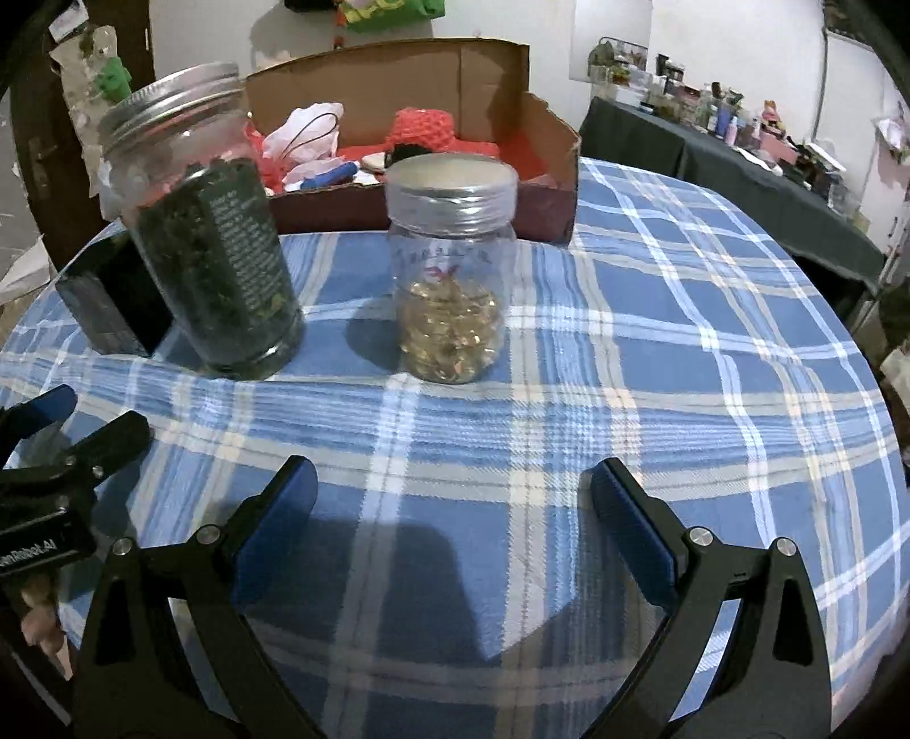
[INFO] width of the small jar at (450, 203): 4 cm.
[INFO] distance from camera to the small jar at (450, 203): 9 cm.
